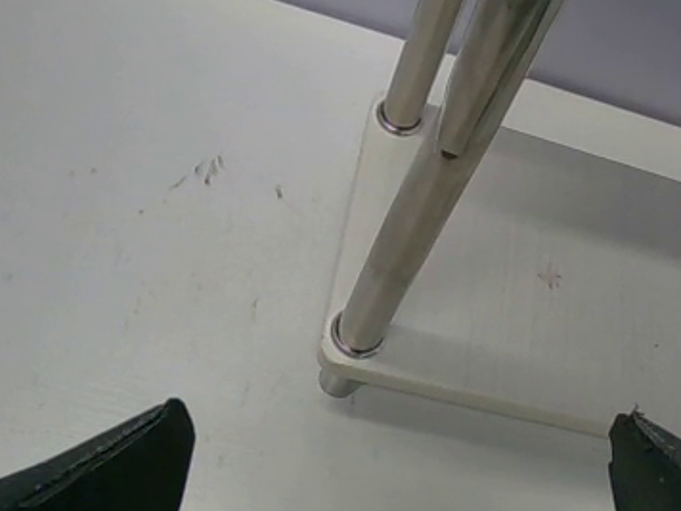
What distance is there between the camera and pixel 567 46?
59.3 centimetres

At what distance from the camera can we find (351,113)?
1.866 ft

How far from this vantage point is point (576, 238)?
46.8cm

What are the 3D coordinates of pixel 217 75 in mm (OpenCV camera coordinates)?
(-86, -127, 563)

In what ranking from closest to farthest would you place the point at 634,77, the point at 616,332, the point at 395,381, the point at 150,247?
1. the point at 395,381
2. the point at 616,332
3. the point at 150,247
4. the point at 634,77

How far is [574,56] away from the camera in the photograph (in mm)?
598

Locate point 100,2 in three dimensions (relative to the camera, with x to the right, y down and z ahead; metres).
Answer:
(-0.169, -0.178, 0.577)

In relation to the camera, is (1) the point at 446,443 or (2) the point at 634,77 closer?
(1) the point at 446,443

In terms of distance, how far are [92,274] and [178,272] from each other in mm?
50

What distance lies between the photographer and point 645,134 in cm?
61.7

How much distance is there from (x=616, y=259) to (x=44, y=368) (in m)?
0.349

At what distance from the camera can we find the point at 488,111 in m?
0.240

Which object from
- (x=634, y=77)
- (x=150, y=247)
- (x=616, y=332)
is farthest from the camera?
(x=634, y=77)

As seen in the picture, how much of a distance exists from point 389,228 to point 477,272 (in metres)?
0.144

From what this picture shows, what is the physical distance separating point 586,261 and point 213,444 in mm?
252

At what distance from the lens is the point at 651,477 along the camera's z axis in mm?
114

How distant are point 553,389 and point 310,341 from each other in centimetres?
15.3

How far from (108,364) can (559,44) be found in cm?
41.0

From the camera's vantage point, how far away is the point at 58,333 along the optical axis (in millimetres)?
447

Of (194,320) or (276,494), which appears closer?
(276,494)

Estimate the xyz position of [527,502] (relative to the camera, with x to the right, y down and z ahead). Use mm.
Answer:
(115, 152, 441)

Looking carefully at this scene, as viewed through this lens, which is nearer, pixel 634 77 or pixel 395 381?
pixel 395 381

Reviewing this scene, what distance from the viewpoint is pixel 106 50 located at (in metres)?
0.557
